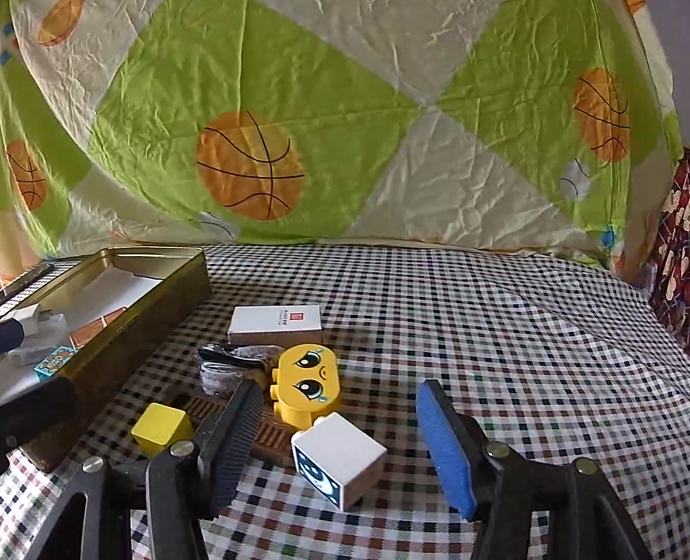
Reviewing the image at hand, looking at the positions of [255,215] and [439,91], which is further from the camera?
[255,215]

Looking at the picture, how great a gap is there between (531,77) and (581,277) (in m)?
0.29

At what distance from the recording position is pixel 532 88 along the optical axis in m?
0.34

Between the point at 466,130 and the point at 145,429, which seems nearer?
the point at 145,429

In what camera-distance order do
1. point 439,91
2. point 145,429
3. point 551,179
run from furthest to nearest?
point 551,179
point 439,91
point 145,429

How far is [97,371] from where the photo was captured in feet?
0.59

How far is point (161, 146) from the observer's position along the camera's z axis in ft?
1.26

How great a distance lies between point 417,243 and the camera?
17.98 inches

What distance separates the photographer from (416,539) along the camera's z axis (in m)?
0.12

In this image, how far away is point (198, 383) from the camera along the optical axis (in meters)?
0.22

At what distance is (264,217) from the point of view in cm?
43.7

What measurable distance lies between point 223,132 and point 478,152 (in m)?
0.34

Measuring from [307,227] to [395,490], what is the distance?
14.33 inches

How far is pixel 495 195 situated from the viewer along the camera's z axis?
40.9 cm

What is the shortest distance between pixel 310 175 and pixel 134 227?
32.6 centimetres

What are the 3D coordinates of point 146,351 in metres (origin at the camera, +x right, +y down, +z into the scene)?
(-0.175, 0.060, 0.239)

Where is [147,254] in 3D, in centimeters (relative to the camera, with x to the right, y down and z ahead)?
(-25.7, -3.7, 36.3)

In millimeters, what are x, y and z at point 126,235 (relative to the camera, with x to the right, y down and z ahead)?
(-385, -86, 471)

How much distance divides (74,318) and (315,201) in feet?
1.14

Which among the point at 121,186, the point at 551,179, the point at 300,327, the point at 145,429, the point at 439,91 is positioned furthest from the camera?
the point at 121,186

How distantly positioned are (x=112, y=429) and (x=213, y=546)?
0.12 metres

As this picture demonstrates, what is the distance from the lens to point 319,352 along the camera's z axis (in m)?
0.21
